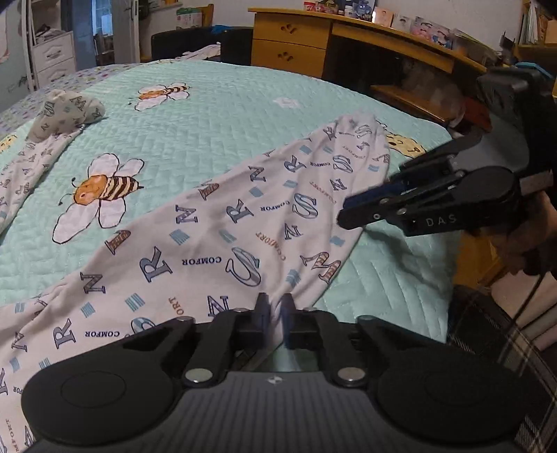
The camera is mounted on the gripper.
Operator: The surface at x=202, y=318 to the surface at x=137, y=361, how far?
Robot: Approx. 0.09 metres
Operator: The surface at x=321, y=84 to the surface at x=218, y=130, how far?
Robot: Approx. 0.32 metres
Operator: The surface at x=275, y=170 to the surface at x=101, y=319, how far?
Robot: Approx. 0.20 metres
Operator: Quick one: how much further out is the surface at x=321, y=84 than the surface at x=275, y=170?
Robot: Approx. 0.25 metres
